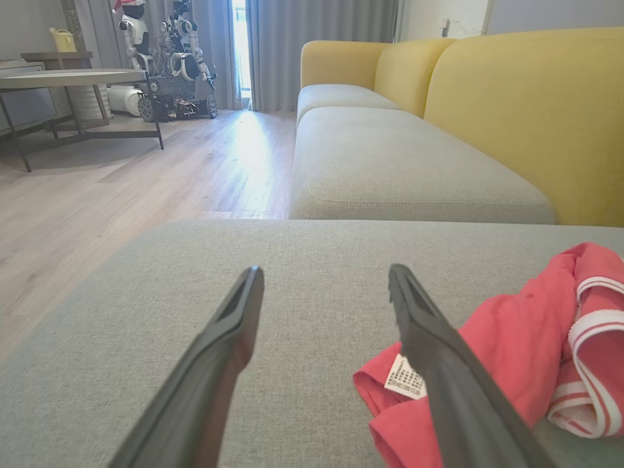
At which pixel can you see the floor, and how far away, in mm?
[71, 195], 1449 mm

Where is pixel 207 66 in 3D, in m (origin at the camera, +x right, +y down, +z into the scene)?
(-1.027, -1.651, 3.201)

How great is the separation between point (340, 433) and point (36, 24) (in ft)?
12.093

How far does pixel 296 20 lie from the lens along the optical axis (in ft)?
10.715

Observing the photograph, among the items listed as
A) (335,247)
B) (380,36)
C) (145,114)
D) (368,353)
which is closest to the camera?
(368,353)

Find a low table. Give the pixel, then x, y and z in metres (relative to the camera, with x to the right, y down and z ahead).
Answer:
(71,78), at (-1.257, -0.814, 1.679)

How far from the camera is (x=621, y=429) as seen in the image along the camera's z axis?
159mm

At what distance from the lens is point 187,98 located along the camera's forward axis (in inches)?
121.35

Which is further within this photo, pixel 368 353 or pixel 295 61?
pixel 295 61

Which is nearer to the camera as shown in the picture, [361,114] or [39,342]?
[39,342]

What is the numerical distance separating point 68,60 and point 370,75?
7.498ft

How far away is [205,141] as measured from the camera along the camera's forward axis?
234.7 centimetres

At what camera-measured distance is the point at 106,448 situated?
188 millimetres

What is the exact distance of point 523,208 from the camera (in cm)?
64.1

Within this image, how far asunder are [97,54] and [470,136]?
3.758 metres

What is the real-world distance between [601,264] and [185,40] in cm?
356.7

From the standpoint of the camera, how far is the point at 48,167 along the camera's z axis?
70.95 inches

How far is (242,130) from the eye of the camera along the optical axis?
106.29 inches

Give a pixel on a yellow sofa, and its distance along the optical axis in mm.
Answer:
(558, 117), 701 mm

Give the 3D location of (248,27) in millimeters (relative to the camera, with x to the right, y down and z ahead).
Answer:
(-643, -2099, 3289)
